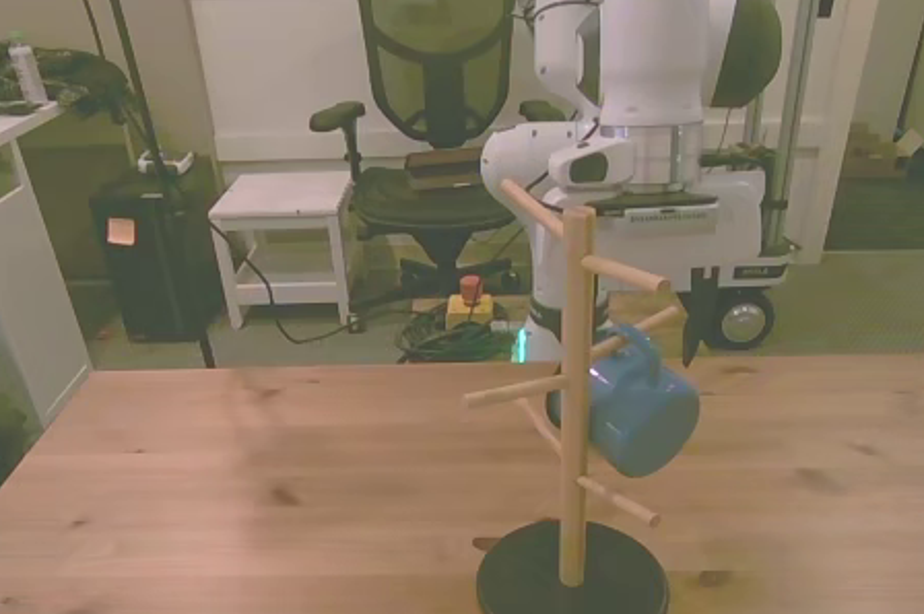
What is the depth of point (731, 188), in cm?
69.6
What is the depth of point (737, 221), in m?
0.71
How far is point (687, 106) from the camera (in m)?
0.65
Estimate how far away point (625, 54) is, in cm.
64.0
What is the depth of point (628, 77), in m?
0.65
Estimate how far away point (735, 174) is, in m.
0.70
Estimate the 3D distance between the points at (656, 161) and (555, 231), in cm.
10.1
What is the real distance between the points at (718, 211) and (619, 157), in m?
0.11
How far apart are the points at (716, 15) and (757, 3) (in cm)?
3.8
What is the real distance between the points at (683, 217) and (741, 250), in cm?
6.1
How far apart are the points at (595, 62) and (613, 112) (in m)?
0.06
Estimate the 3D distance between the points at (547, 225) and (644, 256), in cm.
9.3
